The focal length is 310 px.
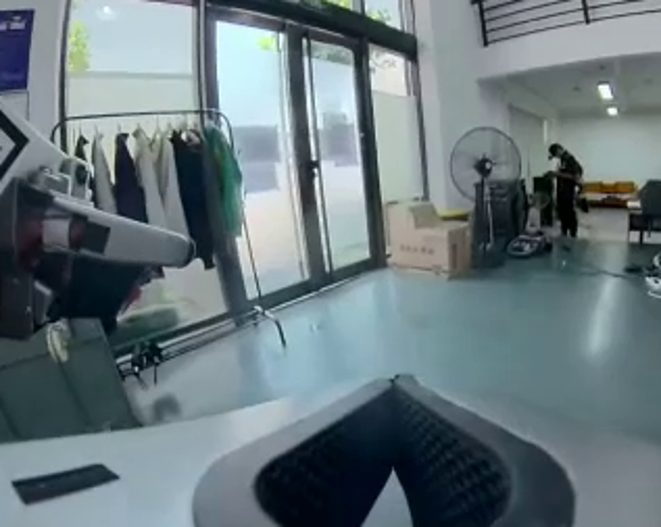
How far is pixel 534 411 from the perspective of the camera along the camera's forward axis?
1057 mm

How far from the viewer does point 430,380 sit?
151.5 cm

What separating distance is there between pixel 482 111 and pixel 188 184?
415.6cm

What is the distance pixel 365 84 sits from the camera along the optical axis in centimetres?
282.1

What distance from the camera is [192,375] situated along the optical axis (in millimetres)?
1845

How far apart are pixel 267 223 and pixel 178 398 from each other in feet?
4.675

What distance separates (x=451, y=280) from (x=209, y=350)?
6.787 ft

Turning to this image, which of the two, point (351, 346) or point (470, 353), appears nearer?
point (470, 353)

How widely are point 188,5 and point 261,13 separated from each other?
573 mm

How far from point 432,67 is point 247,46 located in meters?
2.207

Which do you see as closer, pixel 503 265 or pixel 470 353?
pixel 470 353

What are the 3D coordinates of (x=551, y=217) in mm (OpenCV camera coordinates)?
(4241, -821, 5081)

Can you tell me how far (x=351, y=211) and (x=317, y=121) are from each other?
918mm

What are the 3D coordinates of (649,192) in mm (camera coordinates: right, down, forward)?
(3276, -664, 2180)

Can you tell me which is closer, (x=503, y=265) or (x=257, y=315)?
(x=257, y=315)

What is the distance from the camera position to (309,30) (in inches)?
93.55

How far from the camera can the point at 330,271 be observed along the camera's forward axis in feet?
9.901

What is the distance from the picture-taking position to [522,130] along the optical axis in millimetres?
5367

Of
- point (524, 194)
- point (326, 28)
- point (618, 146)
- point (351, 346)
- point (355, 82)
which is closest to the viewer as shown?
point (351, 346)

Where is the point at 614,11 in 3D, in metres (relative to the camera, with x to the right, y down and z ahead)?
(3.299, -3.043, 2.084)

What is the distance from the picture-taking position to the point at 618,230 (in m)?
3.665

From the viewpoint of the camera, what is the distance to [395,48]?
9.802ft

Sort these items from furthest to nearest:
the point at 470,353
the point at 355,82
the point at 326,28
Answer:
the point at 355,82 → the point at 326,28 → the point at 470,353
